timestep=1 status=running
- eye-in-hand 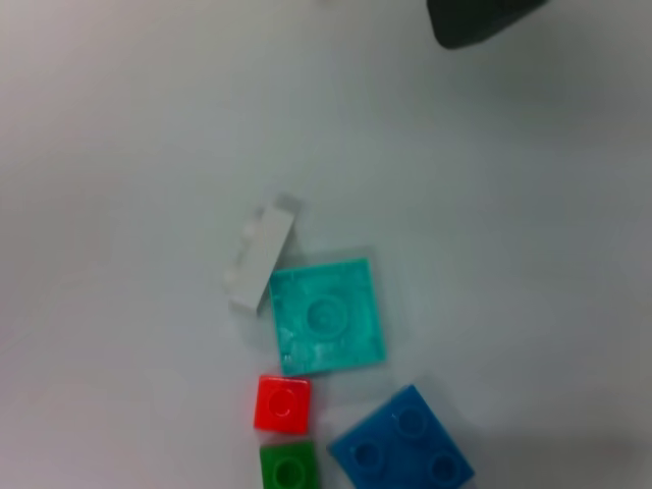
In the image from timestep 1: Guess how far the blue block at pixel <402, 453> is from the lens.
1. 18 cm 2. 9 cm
1.
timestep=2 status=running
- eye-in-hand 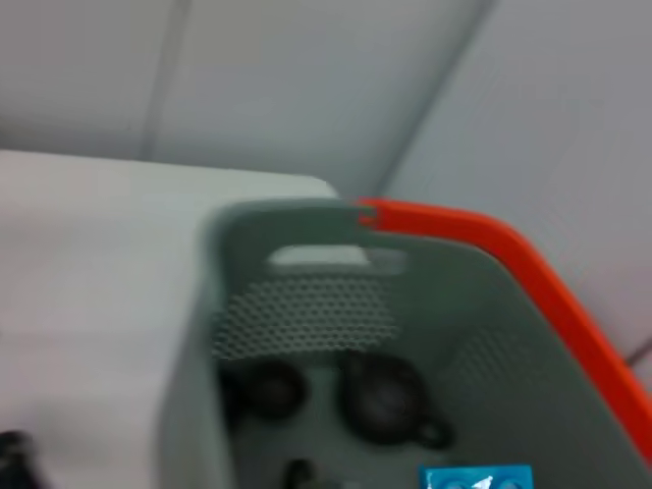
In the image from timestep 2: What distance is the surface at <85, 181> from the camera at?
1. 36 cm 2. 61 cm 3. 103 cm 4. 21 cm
2.
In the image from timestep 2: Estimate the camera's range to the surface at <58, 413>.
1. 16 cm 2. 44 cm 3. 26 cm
2.
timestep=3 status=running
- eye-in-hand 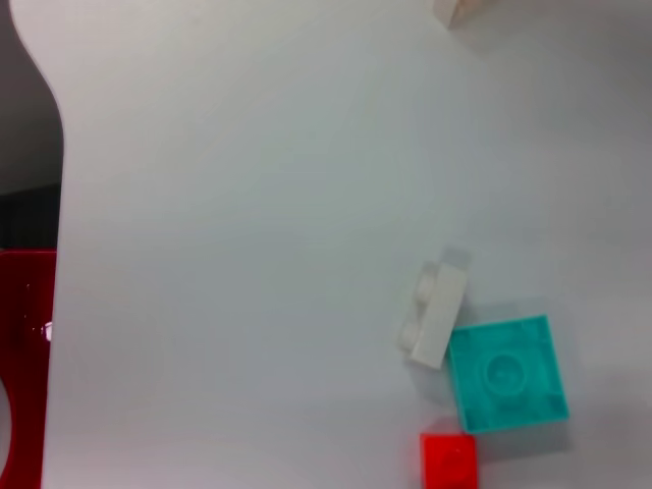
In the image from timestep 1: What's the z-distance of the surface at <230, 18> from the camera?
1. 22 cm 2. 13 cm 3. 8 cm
1.
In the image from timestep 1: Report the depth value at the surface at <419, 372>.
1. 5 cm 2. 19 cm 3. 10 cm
2.
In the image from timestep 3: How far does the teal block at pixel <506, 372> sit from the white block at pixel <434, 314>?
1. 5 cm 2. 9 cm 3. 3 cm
3.
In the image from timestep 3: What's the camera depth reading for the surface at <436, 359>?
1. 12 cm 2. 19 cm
2.
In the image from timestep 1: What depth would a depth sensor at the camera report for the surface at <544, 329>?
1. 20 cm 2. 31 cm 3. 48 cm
1.
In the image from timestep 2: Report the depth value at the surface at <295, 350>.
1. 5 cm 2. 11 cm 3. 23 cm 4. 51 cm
4.
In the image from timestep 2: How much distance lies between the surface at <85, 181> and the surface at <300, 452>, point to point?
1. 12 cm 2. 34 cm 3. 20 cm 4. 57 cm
2.
